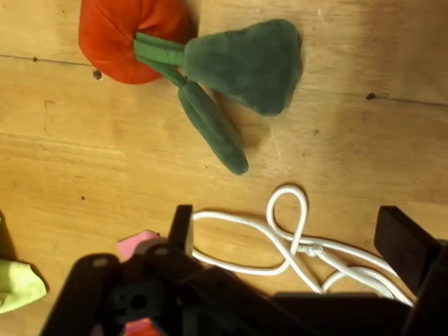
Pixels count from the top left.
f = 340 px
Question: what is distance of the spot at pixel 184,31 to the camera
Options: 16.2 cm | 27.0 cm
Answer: 27.0 cm

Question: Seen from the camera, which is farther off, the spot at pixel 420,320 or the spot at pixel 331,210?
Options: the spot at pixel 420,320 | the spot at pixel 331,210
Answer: the spot at pixel 331,210

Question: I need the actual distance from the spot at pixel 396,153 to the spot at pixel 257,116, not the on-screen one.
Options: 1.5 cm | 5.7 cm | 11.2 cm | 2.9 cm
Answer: 11.2 cm

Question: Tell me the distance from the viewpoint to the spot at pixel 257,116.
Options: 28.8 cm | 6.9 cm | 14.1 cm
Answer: 28.8 cm

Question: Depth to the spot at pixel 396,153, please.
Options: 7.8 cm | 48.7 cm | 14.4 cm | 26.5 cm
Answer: 26.5 cm

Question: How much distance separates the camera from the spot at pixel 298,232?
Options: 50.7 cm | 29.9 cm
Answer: 29.9 cm

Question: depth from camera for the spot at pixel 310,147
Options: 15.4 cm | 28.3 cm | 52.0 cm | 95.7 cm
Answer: 28.3 cm

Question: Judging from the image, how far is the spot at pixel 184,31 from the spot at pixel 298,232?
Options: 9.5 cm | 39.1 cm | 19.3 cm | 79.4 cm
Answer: 19.3 cm

